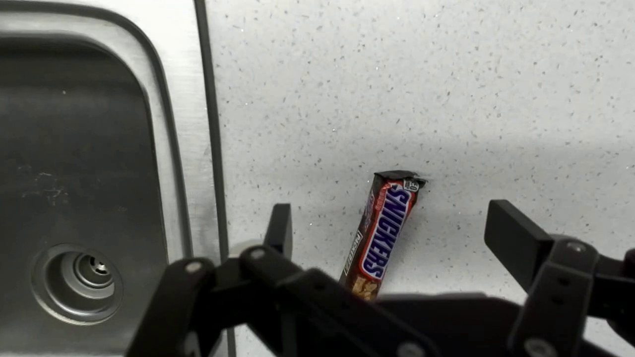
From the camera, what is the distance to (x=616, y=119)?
0.265m

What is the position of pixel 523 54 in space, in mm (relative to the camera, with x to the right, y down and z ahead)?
(141, -83, 252)

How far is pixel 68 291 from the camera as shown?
1.574ft

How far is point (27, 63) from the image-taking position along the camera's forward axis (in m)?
0.368

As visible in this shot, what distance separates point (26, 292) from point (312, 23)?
0.492 meters

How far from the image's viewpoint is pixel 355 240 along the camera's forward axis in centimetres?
28.5

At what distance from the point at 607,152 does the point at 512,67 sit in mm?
102

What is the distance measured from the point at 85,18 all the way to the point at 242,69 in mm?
109

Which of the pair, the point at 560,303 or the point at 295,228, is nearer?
the point at 560,303

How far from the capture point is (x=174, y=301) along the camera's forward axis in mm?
92

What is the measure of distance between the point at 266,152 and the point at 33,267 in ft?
1.262

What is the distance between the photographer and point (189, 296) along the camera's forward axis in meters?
0.094

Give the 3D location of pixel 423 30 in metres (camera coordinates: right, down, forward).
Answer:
(0.070, -0.098, 0.247)

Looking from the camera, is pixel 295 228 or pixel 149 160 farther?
pixel 149 160

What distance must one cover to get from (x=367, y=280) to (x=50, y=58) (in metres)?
0.372

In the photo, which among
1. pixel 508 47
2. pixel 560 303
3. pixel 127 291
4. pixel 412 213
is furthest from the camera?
pixel 127 291

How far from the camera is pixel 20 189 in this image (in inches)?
16.29

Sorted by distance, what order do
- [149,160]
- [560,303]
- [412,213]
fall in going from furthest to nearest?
[149,160] → [412,213] → [560,303]

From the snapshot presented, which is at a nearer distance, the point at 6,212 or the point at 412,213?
the point at 412,213

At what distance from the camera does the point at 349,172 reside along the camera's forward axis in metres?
0.276

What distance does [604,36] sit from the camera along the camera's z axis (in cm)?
24.8

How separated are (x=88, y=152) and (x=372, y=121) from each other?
1.068 ft

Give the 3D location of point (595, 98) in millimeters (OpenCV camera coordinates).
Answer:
(198, -54, 261)
